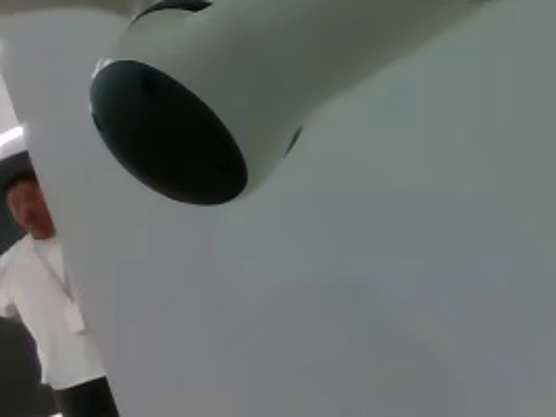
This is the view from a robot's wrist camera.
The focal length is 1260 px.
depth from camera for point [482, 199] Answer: around 834 mm
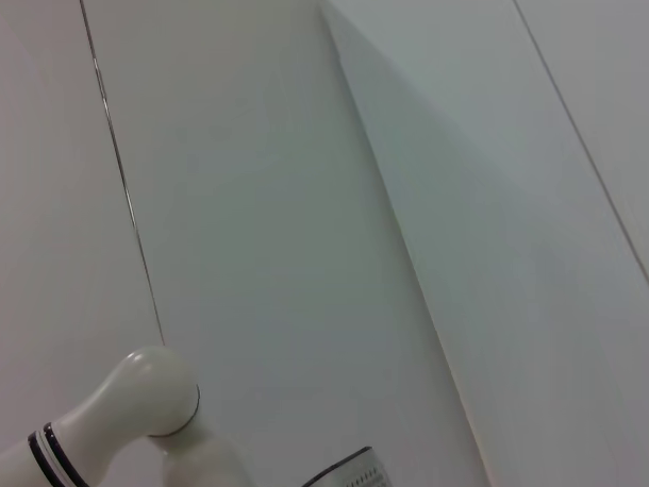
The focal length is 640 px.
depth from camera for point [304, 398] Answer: around 832 mm
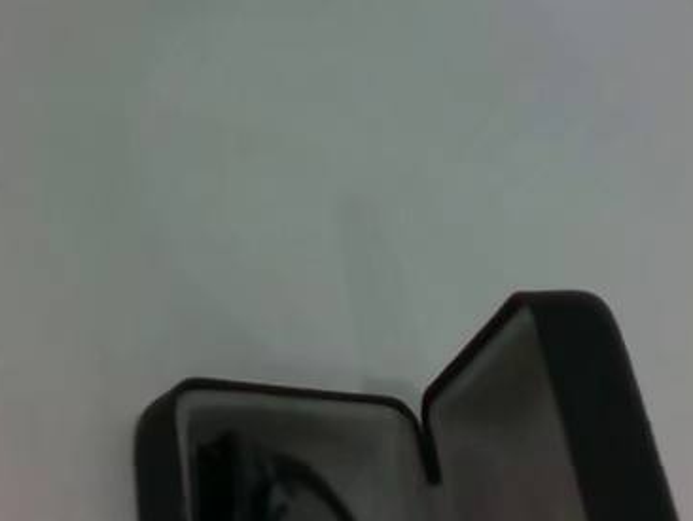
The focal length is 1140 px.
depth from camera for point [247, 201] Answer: around 254 mm
